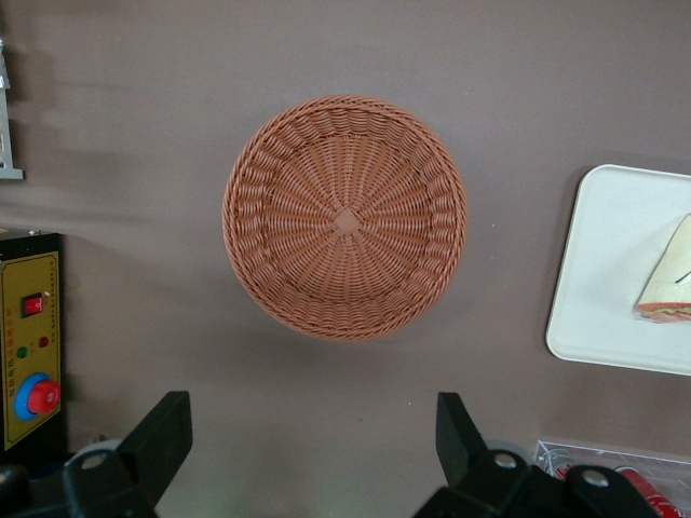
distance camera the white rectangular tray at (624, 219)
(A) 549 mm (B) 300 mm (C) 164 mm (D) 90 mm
A
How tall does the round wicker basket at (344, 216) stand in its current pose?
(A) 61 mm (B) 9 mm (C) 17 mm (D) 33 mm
A
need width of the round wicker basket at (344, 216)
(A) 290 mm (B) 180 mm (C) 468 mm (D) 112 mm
A
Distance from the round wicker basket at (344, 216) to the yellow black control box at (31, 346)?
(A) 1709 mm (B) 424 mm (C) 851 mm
B
